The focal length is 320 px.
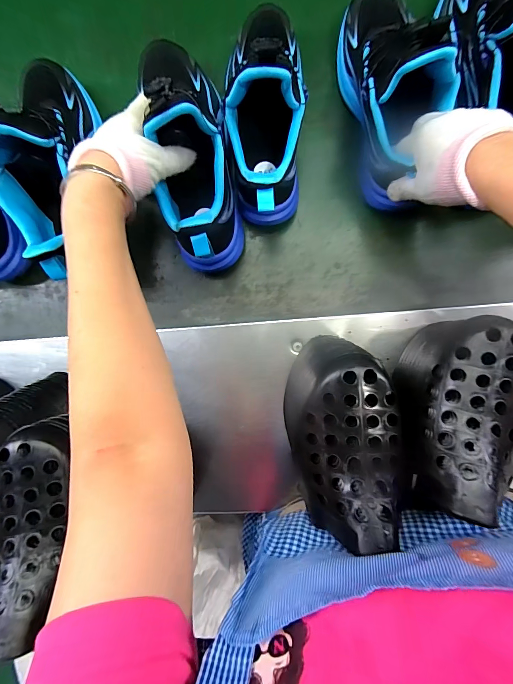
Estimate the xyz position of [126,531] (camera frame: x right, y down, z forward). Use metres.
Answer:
(-0.078, 0.113, 0.191)

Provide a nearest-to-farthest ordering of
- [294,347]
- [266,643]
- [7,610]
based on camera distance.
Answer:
1. [266,643]
2. [7,610]
3. [294,347]

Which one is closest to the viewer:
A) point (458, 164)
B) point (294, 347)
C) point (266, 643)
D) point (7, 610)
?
point (266, 643)

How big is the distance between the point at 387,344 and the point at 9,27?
2.094 ft

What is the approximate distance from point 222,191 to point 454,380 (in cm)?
26.9

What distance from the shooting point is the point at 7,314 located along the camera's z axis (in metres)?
0.446

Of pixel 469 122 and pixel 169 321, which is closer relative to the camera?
pixel 469 122

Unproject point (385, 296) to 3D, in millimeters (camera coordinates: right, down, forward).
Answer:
(158, -56, 393)

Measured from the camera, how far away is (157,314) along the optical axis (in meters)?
0.417

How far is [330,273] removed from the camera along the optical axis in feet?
1.308

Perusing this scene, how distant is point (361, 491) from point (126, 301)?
0.750 ft

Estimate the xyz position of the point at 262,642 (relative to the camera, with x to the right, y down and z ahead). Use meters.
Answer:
(0.003, 0.155, 0.166)

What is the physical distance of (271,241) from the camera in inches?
16.01

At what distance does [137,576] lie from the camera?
18.1 cm

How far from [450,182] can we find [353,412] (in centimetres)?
19.9

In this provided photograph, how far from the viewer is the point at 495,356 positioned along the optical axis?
0.743ft

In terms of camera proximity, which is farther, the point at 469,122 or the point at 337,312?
the point at 337,312

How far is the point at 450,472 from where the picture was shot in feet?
0.718

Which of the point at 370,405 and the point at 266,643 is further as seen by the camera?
the point at 370,405

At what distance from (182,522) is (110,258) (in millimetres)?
199

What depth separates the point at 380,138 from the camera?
0.311 meters

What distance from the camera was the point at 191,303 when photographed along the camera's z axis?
42.0 centimetres

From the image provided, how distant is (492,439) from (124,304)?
282 mm
